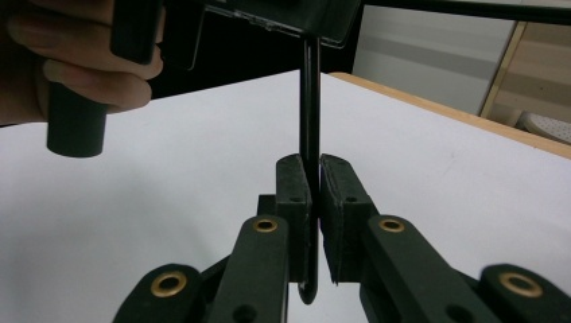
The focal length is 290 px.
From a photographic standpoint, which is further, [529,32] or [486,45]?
[486,45]

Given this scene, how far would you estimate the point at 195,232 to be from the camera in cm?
22.3

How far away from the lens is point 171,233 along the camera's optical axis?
222 mm

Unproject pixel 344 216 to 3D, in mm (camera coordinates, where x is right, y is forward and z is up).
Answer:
(15, 74, -14)

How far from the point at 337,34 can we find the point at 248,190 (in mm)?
202

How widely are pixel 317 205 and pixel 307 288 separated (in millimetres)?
25

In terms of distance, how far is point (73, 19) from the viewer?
13.3cm

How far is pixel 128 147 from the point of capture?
329 millimetres

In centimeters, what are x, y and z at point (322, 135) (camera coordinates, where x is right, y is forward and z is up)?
(4.6, 36.2, 3.2)

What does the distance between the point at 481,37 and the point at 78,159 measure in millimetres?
1478

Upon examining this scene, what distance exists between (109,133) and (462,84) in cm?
145.7

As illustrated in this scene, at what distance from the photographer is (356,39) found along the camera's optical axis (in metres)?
1.44

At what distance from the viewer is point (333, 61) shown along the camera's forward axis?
4.961 ft

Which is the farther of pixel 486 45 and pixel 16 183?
pixel 486 45

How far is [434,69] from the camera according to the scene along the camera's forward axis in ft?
4.63

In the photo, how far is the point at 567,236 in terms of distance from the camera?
226 millimetres

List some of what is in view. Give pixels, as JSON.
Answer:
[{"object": "thin black handle", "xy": [310, 101]}]

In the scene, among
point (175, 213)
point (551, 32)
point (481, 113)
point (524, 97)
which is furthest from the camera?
point (481, 113)
